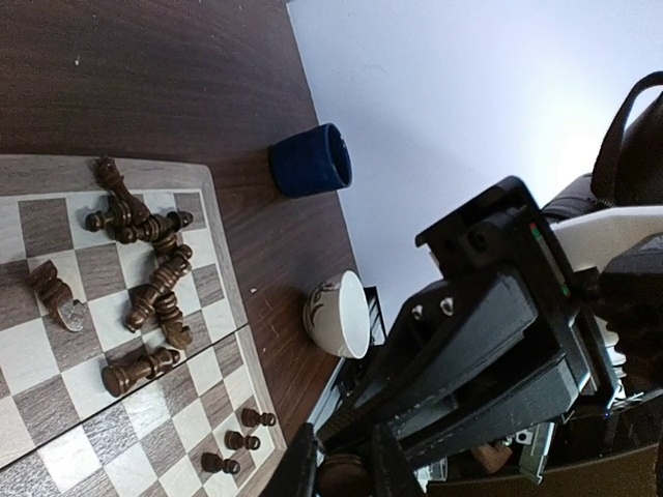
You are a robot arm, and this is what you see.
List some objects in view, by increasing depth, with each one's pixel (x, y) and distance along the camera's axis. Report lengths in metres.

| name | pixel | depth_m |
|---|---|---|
| wooden chessboard | [179, 433] | 0.196 |
| dark blue cup | [316, 161] | 0.416 |

